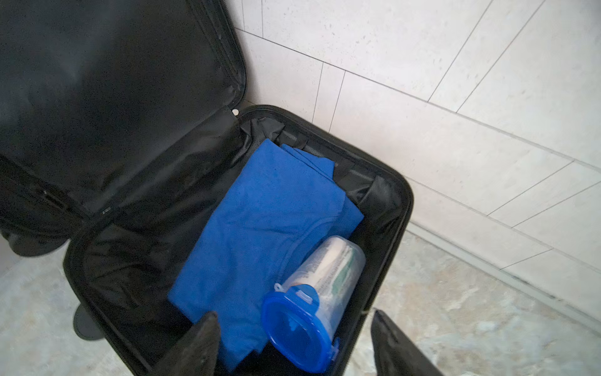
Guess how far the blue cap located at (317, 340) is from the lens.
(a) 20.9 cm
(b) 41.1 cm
a

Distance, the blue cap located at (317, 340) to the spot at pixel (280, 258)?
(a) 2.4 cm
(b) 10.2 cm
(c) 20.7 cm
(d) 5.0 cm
b

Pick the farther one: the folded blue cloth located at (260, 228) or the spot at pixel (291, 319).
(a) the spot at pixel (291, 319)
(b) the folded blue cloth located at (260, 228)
b

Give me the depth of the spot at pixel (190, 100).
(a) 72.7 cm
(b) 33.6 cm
b

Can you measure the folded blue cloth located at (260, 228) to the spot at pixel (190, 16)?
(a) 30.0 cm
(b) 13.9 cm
a

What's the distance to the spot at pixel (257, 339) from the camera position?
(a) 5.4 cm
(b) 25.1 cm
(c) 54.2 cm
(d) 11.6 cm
b

